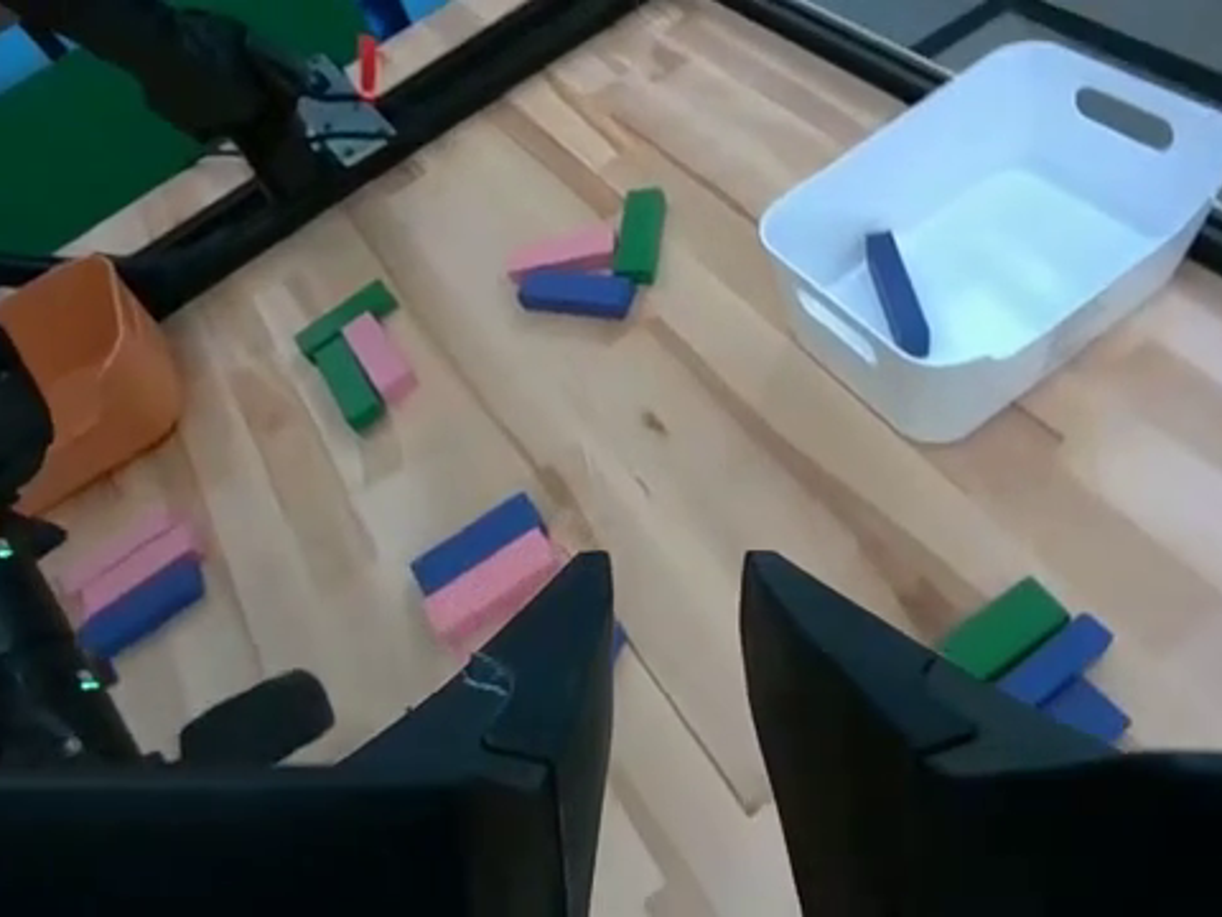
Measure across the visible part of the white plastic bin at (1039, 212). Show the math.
True span ≈ 15.1 cm
Edge pixels: (921, 102), (1095, 334)
Span in the image = √((1095 − 921)² + (334 − 102)²) = 290 px
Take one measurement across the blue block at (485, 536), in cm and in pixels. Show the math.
True span ≈ 7.4 cm
Edge pixels: (415, 580), (532, 508)
Span in the image = √((532 − 415)² + (580 − 508)²) = 137 px
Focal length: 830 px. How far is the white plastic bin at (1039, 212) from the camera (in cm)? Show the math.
Distance = focal length × true span ÷ span in the image = 830 × 15.1 ÷ 290 = 43.2 cm
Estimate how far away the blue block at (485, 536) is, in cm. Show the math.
Distance = focal length × true span ÷ span in the image = 830 × 7.4 ÷ 137 = 44.8 cm
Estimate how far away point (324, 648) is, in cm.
45.8
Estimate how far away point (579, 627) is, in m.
0.081
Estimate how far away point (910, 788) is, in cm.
6.1
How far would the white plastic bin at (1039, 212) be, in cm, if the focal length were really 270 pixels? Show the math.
Distance = focal length × true span ÷ span in the image = 270 × 15.1 ÷ 290 = 14.1 cm
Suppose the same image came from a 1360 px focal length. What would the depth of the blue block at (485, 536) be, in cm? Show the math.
Distance = focal length × true span ÷ span in the image = 1360 × 7.4 ÷ 137 = 73.5 cm
